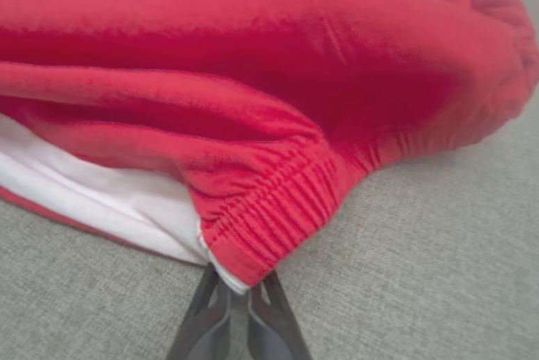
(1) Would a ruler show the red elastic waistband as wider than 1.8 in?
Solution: No
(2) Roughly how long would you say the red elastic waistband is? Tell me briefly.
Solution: around 1.7 in
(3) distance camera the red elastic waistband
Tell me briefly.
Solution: The red elastic waistband sits about 3.5 in away.
